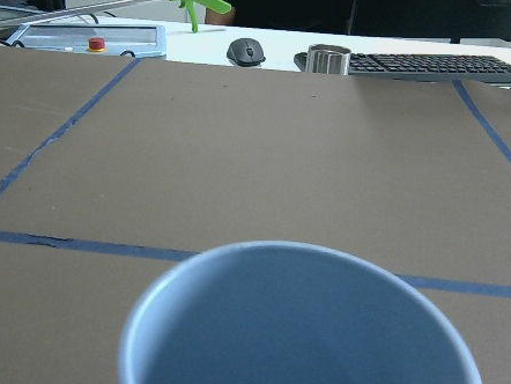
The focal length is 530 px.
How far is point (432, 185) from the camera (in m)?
0.423
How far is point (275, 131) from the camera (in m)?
0.505
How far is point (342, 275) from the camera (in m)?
0.150
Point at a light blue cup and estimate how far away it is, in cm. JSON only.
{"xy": [257, 331], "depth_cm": 16.2}
